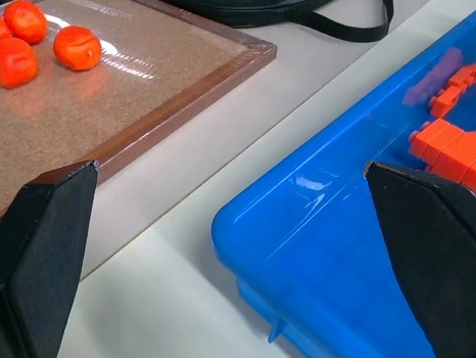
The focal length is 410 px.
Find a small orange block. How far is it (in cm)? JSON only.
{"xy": [446, 99], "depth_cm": 28.6}
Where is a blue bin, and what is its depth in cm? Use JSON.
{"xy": [298, 239], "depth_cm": 22.6}
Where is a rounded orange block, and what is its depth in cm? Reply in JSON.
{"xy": [12, 58], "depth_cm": 32.9}
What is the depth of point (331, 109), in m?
0.313
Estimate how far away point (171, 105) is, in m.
0.313
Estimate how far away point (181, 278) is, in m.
0.218
